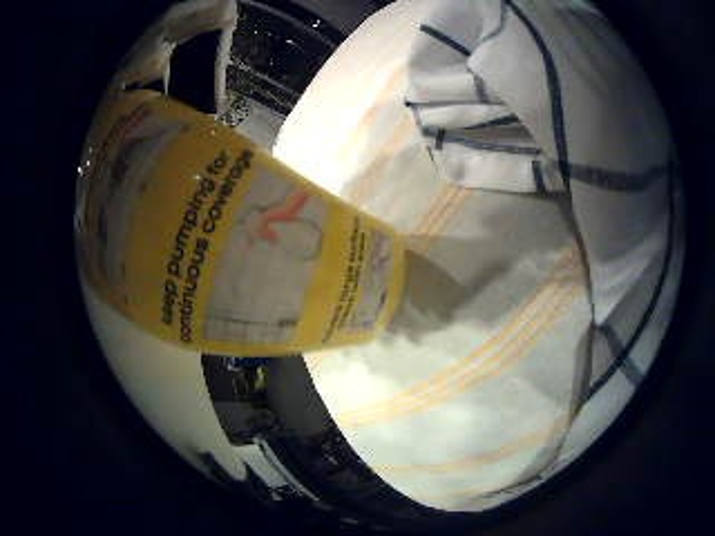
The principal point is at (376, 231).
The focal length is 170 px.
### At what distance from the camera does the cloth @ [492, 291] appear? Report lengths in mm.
Approx. 60 millimetres

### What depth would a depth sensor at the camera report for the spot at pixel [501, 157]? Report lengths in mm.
Approx. 64 millimetres

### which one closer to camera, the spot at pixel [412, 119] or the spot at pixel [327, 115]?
The spot at pixel [412, 119]

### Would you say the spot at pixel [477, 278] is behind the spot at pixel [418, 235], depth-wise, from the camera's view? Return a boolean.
False

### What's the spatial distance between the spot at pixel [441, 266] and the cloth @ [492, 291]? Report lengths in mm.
Approx. 27 millimetres

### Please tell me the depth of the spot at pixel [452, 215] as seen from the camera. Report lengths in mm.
Approx. 81 millimetres

